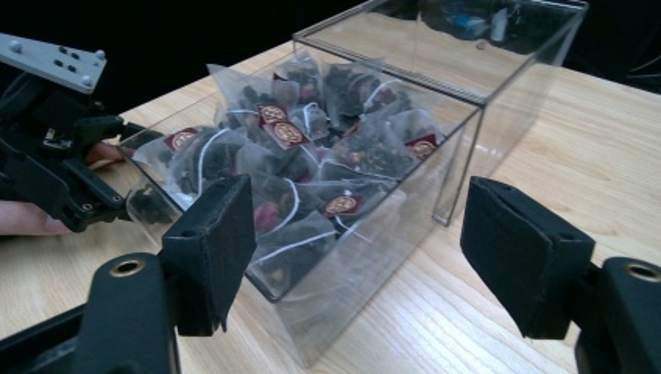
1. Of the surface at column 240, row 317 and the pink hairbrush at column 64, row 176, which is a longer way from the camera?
I can't see the pink hairbrush here.
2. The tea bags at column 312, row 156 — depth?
It's roughly 188 mm from the lens.
